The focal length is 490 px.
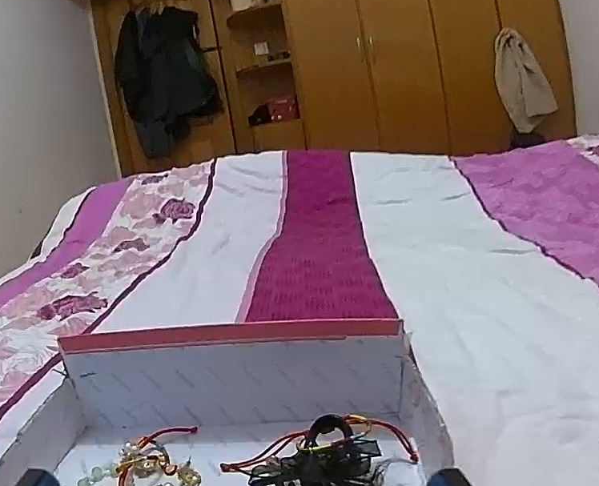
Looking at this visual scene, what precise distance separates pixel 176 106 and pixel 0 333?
2.729 m

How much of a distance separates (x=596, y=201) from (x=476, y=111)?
1.686m

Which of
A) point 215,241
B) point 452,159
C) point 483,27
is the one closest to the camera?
point 215,241

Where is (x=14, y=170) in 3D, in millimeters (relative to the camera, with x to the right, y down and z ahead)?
(-1453, -438, 2246)

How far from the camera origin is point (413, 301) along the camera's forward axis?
0.578 meters

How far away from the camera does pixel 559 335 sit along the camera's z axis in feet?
1.434

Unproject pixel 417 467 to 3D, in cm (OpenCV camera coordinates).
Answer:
(8.2, 14.5, 29.5)

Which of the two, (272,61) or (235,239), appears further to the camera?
(272,61)

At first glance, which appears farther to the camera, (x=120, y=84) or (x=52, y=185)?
(x=120, y=84)

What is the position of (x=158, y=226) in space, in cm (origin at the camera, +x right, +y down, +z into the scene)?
(-33.7, -4.6, 115.3)

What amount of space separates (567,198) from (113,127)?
3113 mm

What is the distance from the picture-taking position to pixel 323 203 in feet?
3.898

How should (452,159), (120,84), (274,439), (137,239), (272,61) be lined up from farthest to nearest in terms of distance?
(120,84), (272,61), (452,159), (137,239), (274,439)

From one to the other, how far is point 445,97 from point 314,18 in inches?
32.32

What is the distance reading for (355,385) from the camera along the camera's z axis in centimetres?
35.3

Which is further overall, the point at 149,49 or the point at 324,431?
the point at 149,49

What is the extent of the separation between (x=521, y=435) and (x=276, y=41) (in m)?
3.101

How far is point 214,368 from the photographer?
35.7 cm

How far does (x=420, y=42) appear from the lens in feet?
8.224

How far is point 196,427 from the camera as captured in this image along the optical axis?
36.3 centimetres

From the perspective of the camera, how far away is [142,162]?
338.0 cm

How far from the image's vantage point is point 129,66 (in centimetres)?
310.1

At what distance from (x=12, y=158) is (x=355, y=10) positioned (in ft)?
6.500
